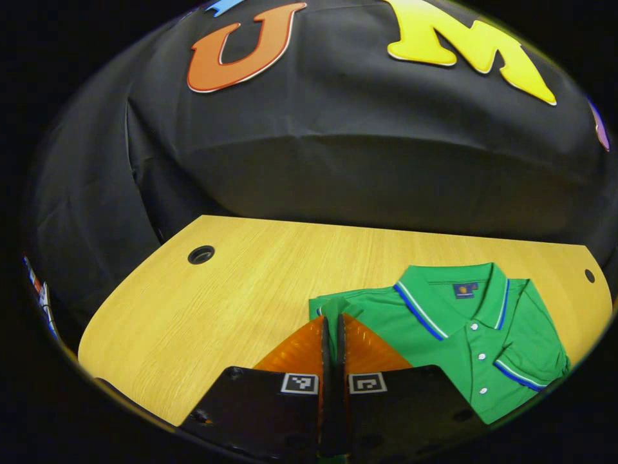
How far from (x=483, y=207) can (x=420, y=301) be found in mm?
234

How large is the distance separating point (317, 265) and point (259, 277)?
3.27 inches

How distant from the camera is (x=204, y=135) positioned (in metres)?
0.358

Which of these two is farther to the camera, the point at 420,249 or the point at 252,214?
the point at 252,214

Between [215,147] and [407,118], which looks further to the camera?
[215,147]

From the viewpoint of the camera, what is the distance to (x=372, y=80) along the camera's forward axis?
0.707 feet

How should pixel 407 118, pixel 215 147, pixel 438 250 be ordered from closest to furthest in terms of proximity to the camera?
pixel 407 118
pixel 438 250
pixel 215 147

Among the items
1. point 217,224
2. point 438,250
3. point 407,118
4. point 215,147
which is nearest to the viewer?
point 407,118

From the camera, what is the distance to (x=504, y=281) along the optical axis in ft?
0.575

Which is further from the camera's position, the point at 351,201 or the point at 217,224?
the point at 217,224

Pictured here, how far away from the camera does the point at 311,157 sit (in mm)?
324

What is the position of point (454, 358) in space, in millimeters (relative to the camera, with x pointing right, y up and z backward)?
(133, -138, -122)

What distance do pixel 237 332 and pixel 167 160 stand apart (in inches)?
20.13

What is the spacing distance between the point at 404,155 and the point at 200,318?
376 mm

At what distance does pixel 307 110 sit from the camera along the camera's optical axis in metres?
0.280

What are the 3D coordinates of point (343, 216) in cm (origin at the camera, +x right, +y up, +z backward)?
(6.3, 3.3, -37.6)

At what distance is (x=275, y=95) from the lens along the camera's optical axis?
27.8cm

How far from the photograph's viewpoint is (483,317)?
0.479 feet

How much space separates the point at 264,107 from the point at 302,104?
0.237 ft

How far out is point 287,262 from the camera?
295 millimetres

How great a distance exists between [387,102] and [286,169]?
213 mm

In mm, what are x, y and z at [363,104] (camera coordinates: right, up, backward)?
(74, 218, -243)

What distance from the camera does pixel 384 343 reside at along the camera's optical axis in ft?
0.315
